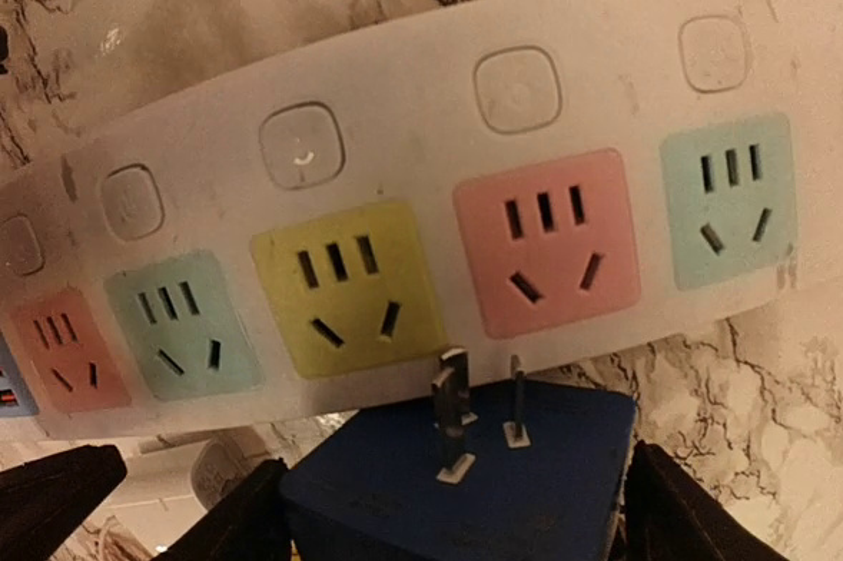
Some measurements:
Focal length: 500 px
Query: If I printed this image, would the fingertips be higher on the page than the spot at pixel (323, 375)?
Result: No.
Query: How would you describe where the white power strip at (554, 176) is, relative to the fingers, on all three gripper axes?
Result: Go 0.019 m right, 0.058 m up and 0.025 m forward.
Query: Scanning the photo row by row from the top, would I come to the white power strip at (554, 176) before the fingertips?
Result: Yes.
